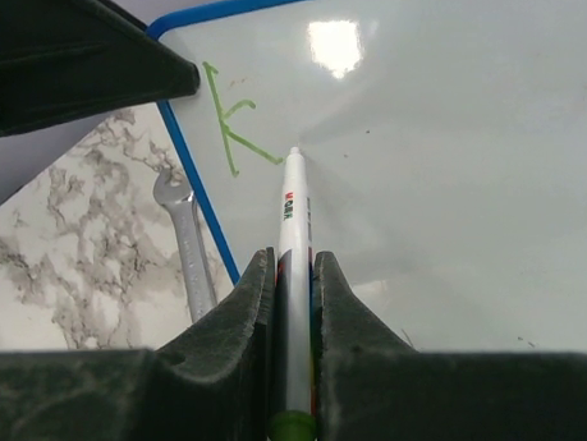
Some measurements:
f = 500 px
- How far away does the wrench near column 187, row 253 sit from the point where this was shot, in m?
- Maybe 0.401 m.
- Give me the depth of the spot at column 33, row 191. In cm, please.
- The camera is 52.2 cm from the spot at column 33, row 191.
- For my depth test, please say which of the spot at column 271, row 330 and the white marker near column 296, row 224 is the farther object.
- Probably the white marker near column 296, row 224.
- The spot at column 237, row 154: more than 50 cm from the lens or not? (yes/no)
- no
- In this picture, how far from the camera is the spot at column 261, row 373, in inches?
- That's 3.5 in.
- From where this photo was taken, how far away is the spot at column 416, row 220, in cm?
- The camera is 20.9 cm from the spot at column 416, row 220.
